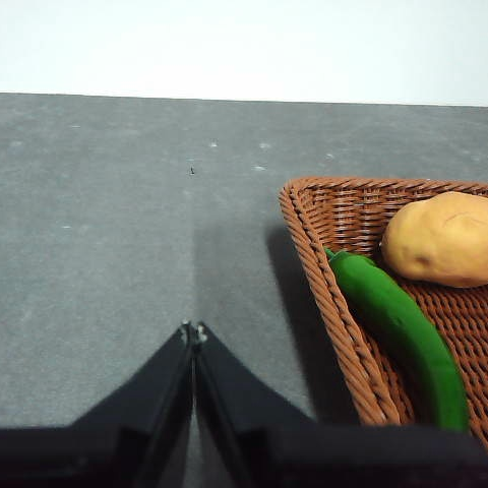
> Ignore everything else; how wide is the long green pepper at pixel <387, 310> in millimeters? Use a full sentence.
The breadth of the long green pepper at pixel <387, 310> is about 29 mm.
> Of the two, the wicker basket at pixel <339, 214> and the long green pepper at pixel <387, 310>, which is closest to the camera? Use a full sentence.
Of the wicker basket at pixel <339, 214> and the long green pepper at pixel <387, 310>, nearest the camera position is the long green pepper.
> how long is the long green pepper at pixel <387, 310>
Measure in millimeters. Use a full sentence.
Along its longest axis, the long green pepper at pixel <387, 310> measures 125 mm.
